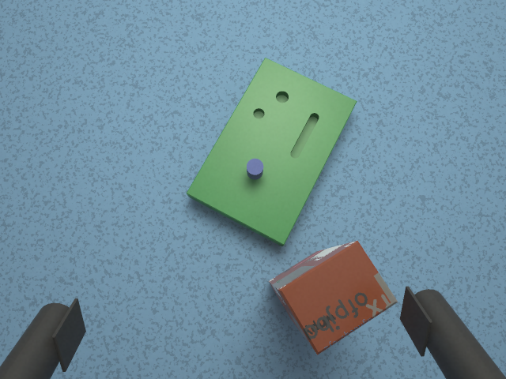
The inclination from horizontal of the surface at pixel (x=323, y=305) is 0 deg.
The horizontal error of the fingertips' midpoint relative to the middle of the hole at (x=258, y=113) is 10.8 cm.
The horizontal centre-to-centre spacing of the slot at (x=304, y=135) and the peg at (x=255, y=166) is 3.9 cm.
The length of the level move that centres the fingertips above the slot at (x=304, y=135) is 9.9 cm.
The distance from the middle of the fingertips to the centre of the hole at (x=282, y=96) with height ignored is 12.1 cm.
